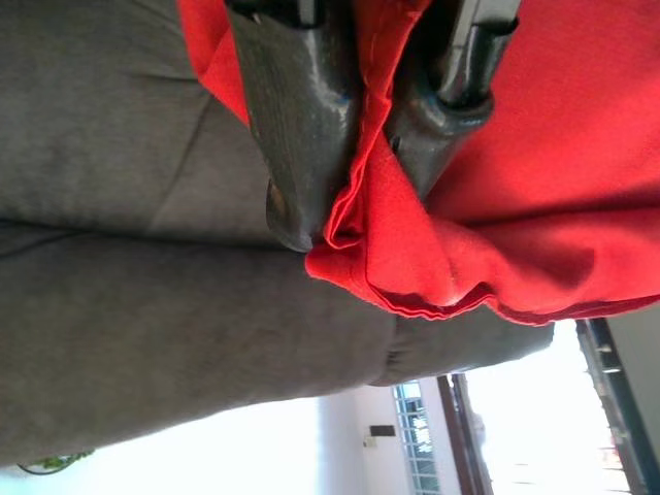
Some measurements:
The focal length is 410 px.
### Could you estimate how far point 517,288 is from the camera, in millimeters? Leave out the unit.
93

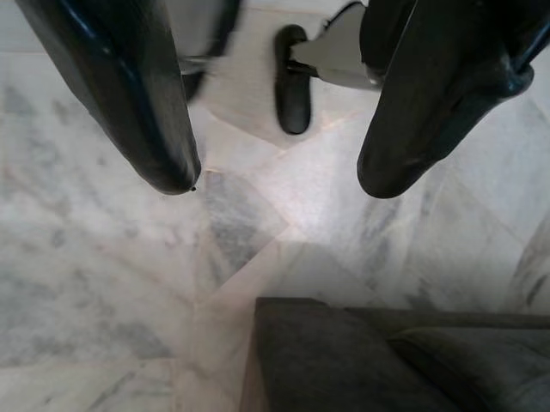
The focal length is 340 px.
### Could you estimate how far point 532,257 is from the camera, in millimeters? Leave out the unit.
876

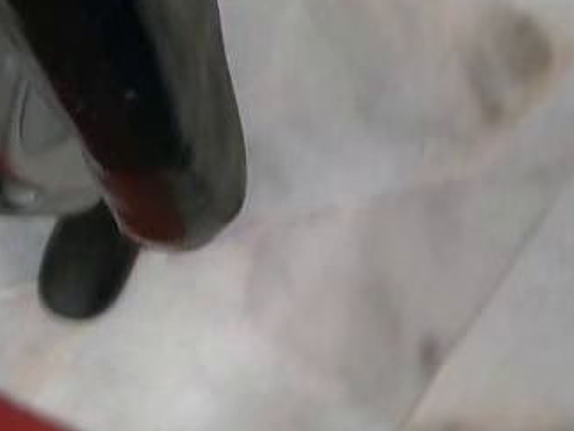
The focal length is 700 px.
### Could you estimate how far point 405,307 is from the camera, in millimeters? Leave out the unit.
609

